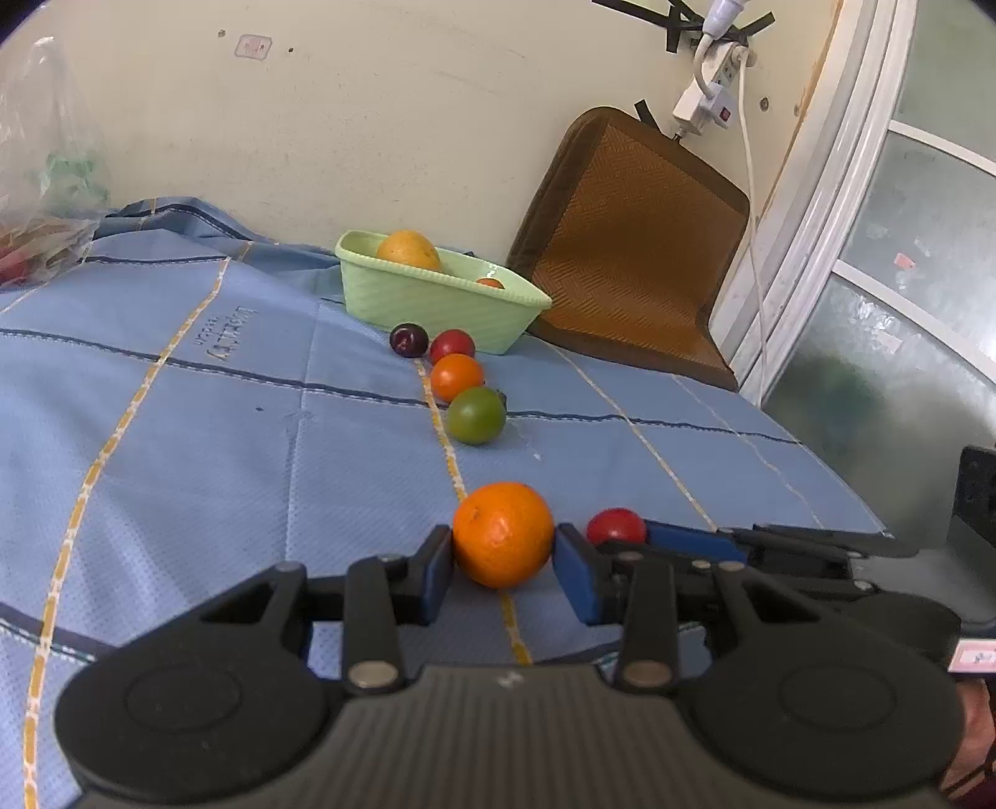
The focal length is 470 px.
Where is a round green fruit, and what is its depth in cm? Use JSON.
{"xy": [475, 417], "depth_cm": 23.2}
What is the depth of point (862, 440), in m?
0.535
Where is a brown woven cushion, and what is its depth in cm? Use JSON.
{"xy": [630, 231], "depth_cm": 54.7}
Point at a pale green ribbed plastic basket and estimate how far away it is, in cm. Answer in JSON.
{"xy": [385, 293], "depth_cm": 31.1}
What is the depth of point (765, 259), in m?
0.654
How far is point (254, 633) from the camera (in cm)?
6.4
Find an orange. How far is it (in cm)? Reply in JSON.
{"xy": [503, 526], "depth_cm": 14.5}
